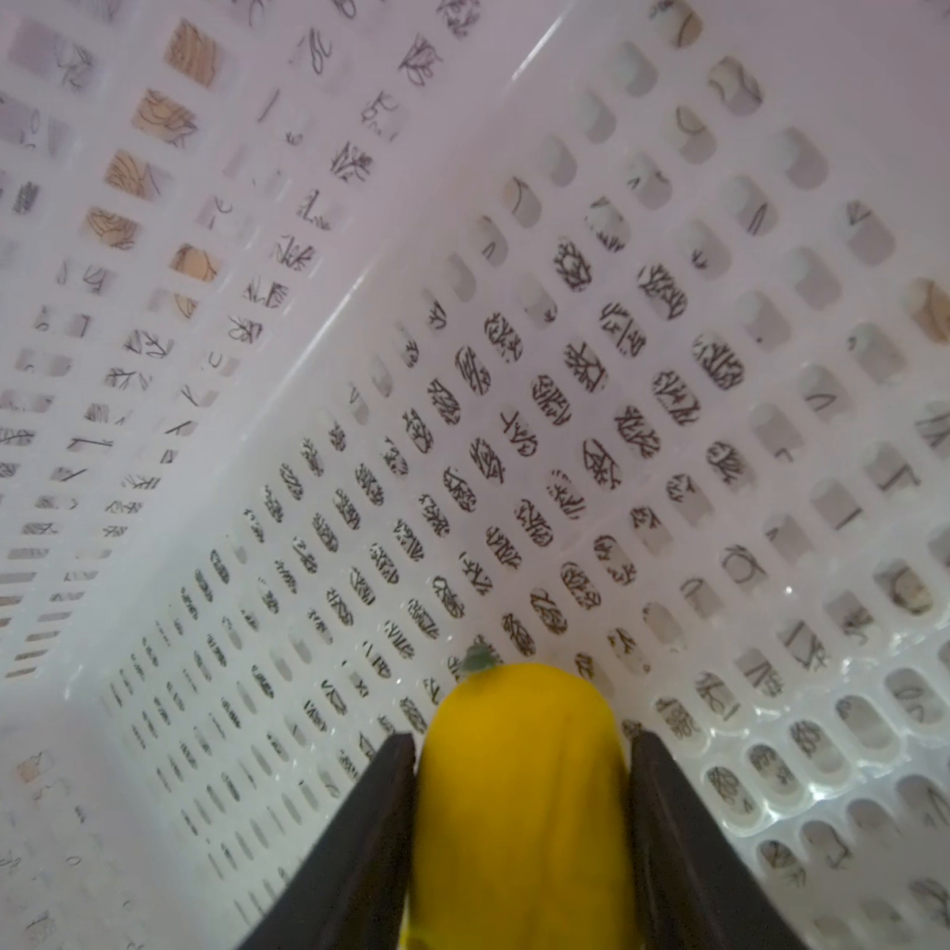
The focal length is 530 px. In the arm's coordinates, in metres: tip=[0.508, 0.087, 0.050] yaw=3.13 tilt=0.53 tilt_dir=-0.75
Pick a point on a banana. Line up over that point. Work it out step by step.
Banana: at (521, 790)
Spot straight below the gripper: (518, 765)
Gap right in the picture ≈ 0.004 m
Gap up in the picture ≈ 0.004 m
Picture right, in the arm's axes = (cos(yaw), sin(yaw)) = (cos(3.13), sin(3.13)) = (-1.000, 0.012)
Picture up, in the arm's axes = (-sin(yaw), cos(yaw)) = (-0.012, -1.000)
Move = gap right × picture right + gap up × picture up = 0.004 × (-1.000, 0.012) + 0.004 × (-0.012, -1.000) = (-0.004, -0.004) m
New position = tip + move = (0.508, 0.087) + (-0.004, -0.004) = (0.504, 0.083) m
Distance to move = √((-0.004)² + (-0.004)²) = 0.006 m
Already lined up (within 0.02 m)? 0.006 < 0.02, so yes
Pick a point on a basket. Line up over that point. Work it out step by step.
Basket: at (841, 345)
Spot straight below the gripper: (518, 765)
Gap right in the picture ≈ 0.049 m
Gap up in the picture ≈ 0.070 m
Picture right, in the arm's axes = (cos(yaw), sin(yaw)) = (cos(3.13), sin(3.13)) = (-1.000, 0.012)
Picture up, in the arm's axes = (-sin(yaw), cos(yaw)) = (-0.012, -1.000)
Move = gap right × picture right + gap up × picture up = 0.049 × (-1.000, 0.012) + 0.070 × (-0.012, -1.000) = (-0.050, -0.069) m
New position = tip + move = (0.508, 0.087) + (-0.050, -0.069) = (0.458, 0.018) m
Distance to move = √((-0.050)² + (-0.069)²) = 0.085 m
Already lined up (within 0.02 m)? 0.085 ≥ 0.02, so no
